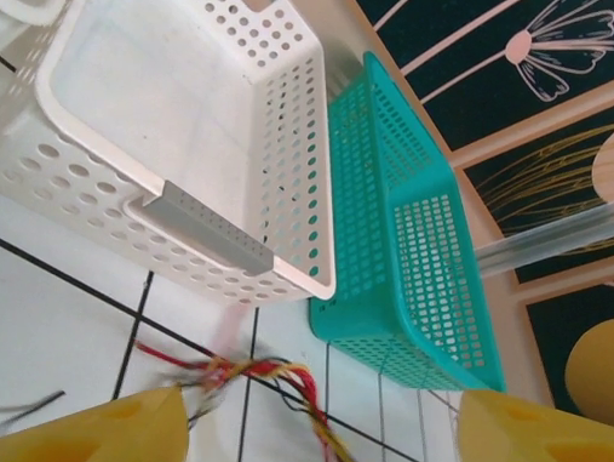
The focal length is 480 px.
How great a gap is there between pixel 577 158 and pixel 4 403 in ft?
2.508

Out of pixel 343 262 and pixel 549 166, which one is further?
pixel 549 166

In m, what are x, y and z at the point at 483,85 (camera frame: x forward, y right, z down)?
(0.625, 0.232, -0.191)

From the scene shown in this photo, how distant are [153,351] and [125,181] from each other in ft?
0.375

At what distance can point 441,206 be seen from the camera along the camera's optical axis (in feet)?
2.199

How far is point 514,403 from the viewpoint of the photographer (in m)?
0.083

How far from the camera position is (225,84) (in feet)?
1.484

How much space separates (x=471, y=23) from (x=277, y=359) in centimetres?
44.7

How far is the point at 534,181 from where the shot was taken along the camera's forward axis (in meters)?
0.757

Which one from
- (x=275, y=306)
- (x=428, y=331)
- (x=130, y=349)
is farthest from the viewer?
(x=428, y=331)

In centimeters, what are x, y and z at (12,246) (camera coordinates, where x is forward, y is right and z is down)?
(23.6, -14.5, 0.8)

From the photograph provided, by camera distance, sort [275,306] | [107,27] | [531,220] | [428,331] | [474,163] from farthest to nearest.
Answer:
[531,220] > [474,163] > [428,331] > [275,306] > [107,27]

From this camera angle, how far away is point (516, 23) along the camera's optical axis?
0.558 m

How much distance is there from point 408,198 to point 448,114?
0.129 meters

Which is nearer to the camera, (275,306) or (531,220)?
(275,306)

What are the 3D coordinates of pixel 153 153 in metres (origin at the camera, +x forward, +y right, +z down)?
(0.340, -0.108, -0.055)

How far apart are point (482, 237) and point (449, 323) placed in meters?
0.347

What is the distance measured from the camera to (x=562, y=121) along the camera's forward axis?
66.4cm

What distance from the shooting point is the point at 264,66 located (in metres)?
0.475

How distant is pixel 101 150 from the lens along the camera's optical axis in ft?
0.647

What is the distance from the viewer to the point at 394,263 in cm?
36.4

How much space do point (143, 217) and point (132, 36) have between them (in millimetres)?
191
